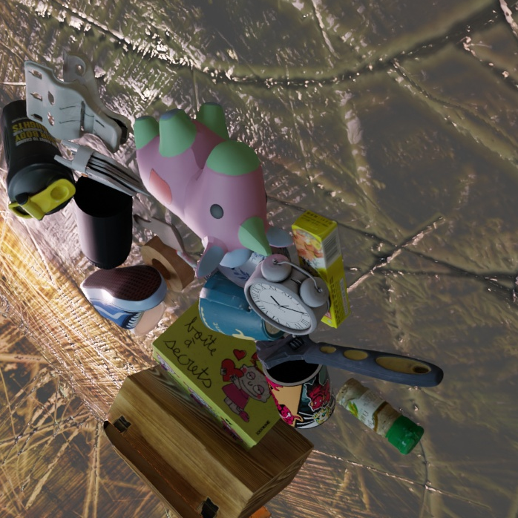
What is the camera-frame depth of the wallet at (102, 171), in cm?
93.2
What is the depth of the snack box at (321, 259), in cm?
74.8
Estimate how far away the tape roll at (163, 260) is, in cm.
107.3
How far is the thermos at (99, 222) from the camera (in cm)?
107.9
